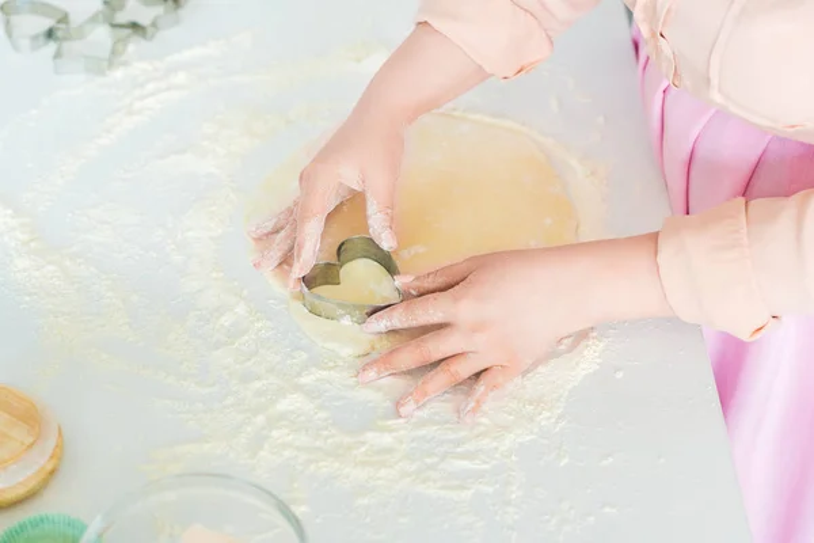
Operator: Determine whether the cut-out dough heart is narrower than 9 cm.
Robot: yes
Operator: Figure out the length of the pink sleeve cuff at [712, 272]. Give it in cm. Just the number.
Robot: 8.7
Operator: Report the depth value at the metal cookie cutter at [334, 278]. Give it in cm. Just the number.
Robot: 109.4
